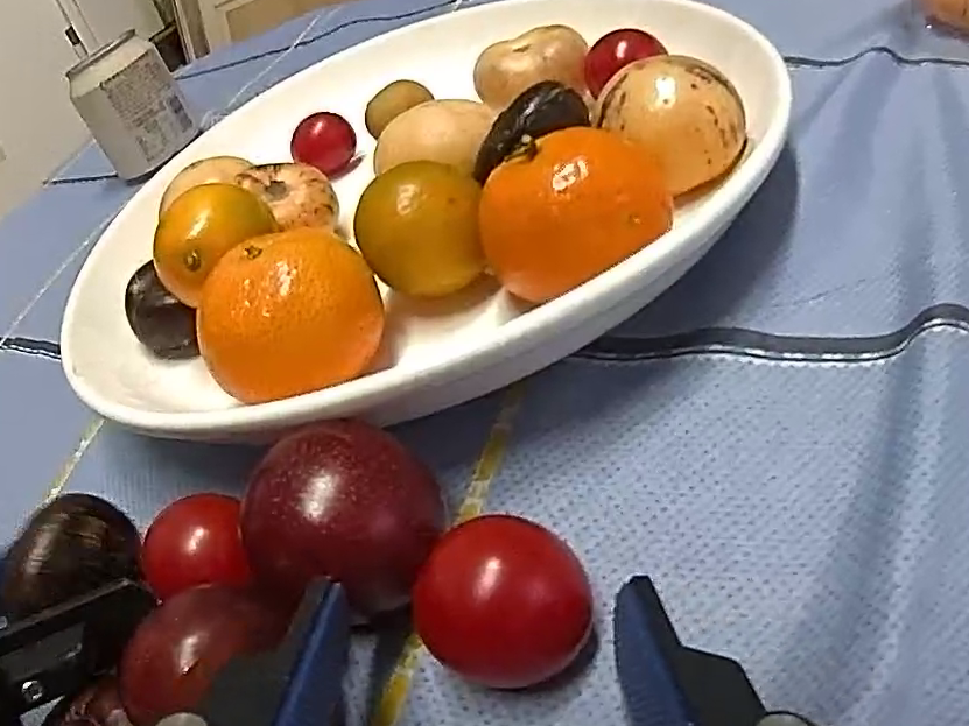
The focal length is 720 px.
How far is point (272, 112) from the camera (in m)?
0.308
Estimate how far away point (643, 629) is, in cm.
10.2
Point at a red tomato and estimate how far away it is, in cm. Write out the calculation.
Location: (499, 596)
Endpoints: (427, 559), (584, 646)
Size in the image = √((584 − 427)² + (646 − 559)²) = 179 px
Actual size ≈ 3.1 cm
Distance from the camera = focal length × actual size ÷ size in the image = 720 × 3.1 ÷ 179 = 12.5 cm
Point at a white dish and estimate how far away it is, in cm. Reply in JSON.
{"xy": [124, 374], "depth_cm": 20.8}
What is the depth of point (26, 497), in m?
0.226
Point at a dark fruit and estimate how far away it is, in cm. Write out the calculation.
Location: (337, 500)
Endpoints: (309, 581), (381, 432)
Size in the image = √((381 − 309)² + (581 − 432)²) = 165 px
Actual size ≈ 3.1 cm
Distance from the camera = focal length × actual size ÷ size in the image = 720 × 3.1 ÷ 165 = 13.5 cm
